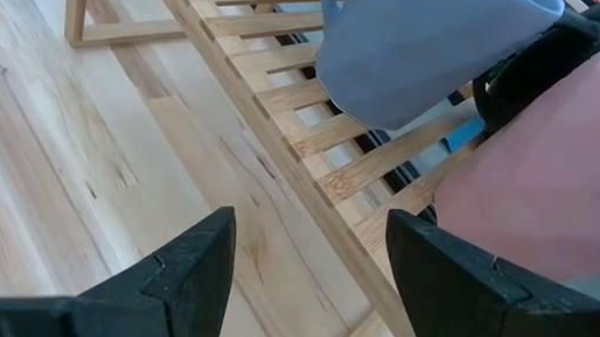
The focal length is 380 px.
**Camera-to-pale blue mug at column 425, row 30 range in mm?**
175 millimetres

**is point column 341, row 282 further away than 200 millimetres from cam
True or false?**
True

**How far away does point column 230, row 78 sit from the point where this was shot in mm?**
205 millimetres

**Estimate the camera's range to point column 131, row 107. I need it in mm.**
358 millimetres

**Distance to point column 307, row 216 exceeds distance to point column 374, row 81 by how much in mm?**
196 millimetres

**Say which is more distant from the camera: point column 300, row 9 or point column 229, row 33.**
Point column 300, row 9

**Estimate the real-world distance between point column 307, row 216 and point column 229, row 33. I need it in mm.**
233 millimetres

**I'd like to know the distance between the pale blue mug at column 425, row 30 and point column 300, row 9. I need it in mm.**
125 millimetres

